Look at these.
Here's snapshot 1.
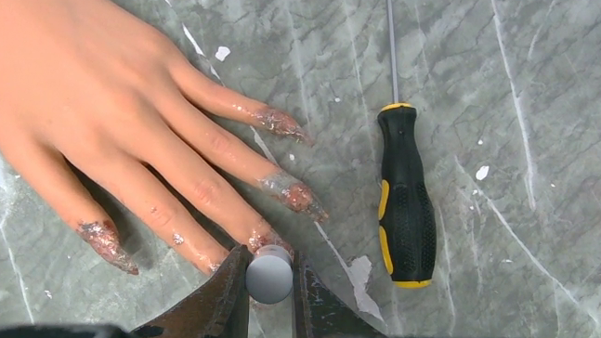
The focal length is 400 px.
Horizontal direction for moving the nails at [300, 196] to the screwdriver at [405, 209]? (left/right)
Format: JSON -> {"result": "right"}
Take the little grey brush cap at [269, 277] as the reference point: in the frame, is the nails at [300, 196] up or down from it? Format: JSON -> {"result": "up"}
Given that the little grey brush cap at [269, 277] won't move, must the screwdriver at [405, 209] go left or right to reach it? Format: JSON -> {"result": "left"}
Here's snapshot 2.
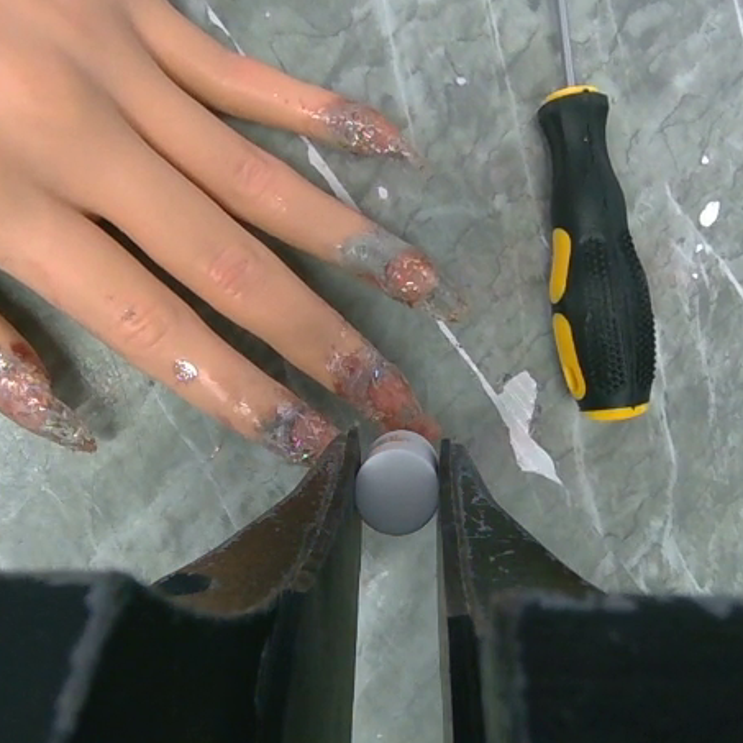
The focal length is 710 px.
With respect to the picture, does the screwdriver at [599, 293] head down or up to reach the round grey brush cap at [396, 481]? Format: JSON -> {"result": "down"}
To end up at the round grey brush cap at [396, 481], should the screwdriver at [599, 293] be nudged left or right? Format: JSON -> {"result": "left"}
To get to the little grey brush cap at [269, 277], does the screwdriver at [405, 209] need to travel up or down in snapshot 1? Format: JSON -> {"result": "down"}
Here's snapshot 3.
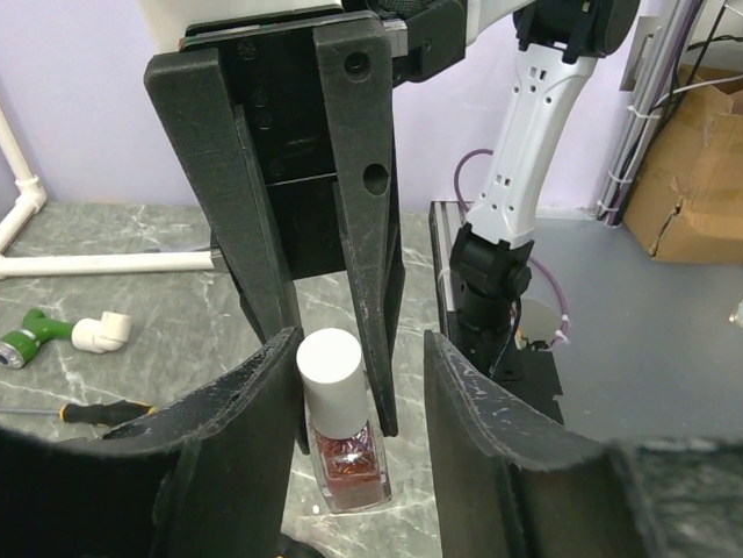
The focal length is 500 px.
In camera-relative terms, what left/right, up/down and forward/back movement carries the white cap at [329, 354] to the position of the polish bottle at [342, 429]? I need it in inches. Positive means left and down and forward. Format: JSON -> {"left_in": -0.1, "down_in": 0.9, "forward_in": 0.5}
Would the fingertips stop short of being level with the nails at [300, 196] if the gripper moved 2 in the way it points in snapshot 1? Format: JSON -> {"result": false}
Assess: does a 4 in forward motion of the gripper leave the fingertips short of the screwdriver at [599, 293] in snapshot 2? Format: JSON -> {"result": false}
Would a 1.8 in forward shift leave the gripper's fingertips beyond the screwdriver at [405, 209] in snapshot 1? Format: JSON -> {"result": true}
